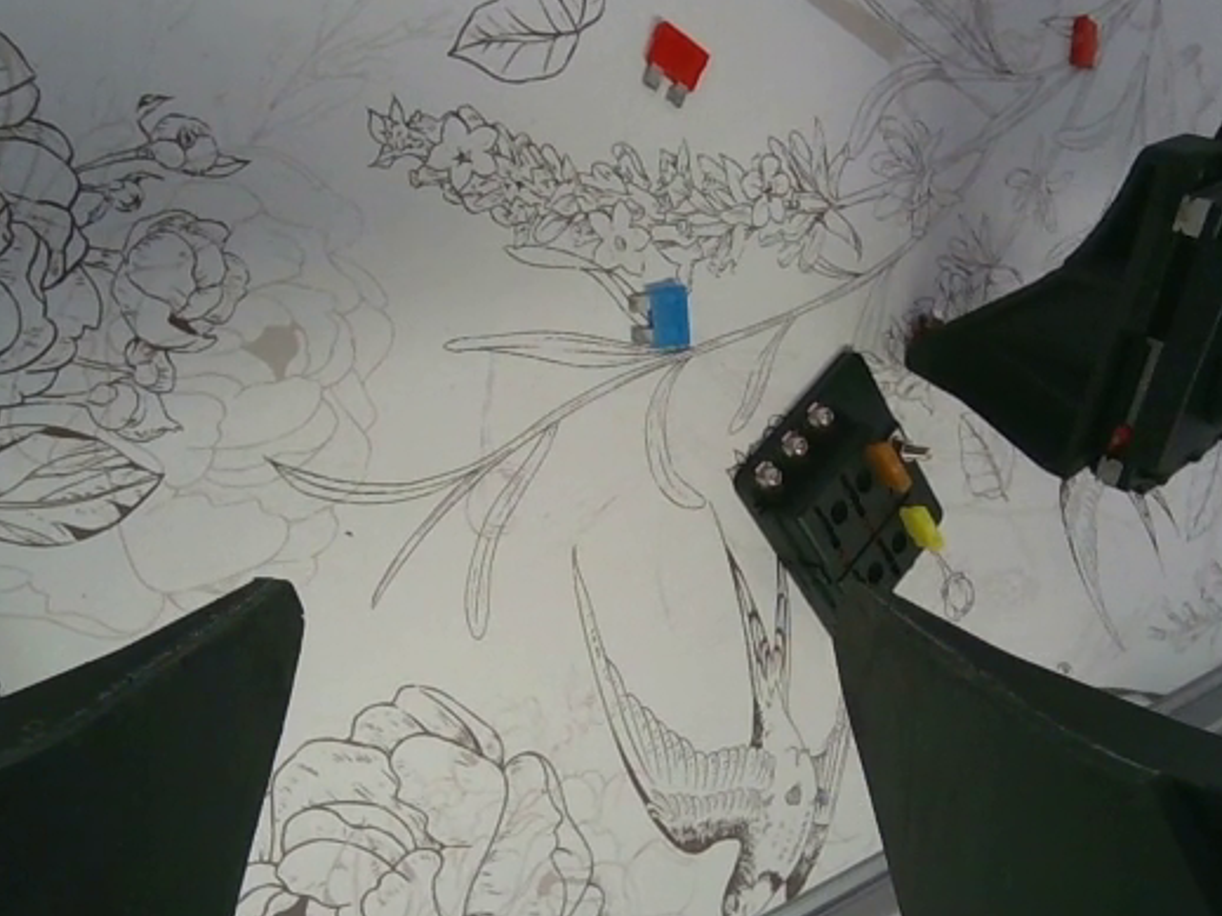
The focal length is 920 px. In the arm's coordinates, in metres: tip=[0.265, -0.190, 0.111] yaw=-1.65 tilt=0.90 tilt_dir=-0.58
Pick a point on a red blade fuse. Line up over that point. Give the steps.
Red blade fuse: at (676, 60)
Spot straight below the gripper: (337, 516)
Error right in the image ~ 0.104 m
Error up in the image ~ 0.131 m
Image right, in the arm's axes = (cos(yaw), sin(yaw)) = (cos(-1.65), sin(-1.65)) = (-0.079, -0.997)
Image up, in the arm's axes = (-sin(yaw), cos(yaw)) = (0.997, -0.079)
Move = error right * image right + error up * image up = 0.104 * (-0.079, -0.997) + 0.131 * (0.997, -0.079) = (0.122, -0.114) m
Goal = tip + move = (0.265, -0.190) + (0.122, -0.114) = (0.387, -0.304) m
Length of the move = sqrt(0.122**2 + (-0.114)**2) = 0.167 m
Lined up before moving (within 0.02 m)? 0.167 >= 0.02, so no
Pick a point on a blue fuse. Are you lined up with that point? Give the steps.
Blue fuse: at (660, 309)
Spot straight below the gripper: (337, 516)
Error right in the image ~ 0.101 m
Error up in the image ~ 0.057 m
Image right, in the arm's axes = (cos(yaw), sin(yaw)) = (cos(-1.65), sin(-1.65)) = (-0.079, -0.997)
Image up, in the arm's axes = (-sin(yaw), cos(yaw)) = (0.997, -0.079)
Move = error right * image right + error up * image up = 0.101 * (-0.079, -0.997) + 0.057 * (0.997, -0.079) = (0.049, -0.105) m
Goal = tip + move = (0.265, -0.190) + (0.049, -0.105) = (0.314, -0.295) m
Length of the move = sqrt(0.049**2 + (-0.105)**2) = 0.116 m
Lined up (within 0.02 m)? 0.116 >= 0.02, so no
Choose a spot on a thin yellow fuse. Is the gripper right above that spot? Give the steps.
Thin yellow fuse: at (917, 519)
Spot straight below the gripper: (337, 516)
Error right in the image ~ 0.196 m
Error up in the image ~ -0.013 m
Image right, in the arm's axes = (cos(yaw), sin(yaw)) = (cos(-1.65), sin(-1.65)) = (-0.079, -0.997)
Image up, in the arm's axes = (-sin(yaw), cos(yaw)) = (0.997, -0.079)
Move = error right * image right + error up * image up = 0.196 * (-0.079, -0.997) + (-0.013) * (0.997, -0.079) = (-0.028, -0.194) m
Goal = tip + move = (0.265, -0.190) + (-0.028, -0.194) = (0.237, -0.384) m
Length of the move = sqrt((-0.028)**2 + (-0.194)**2) = 0.196 m
Lined up (within 0.02 m)? 0.196 >= 0.02, so no
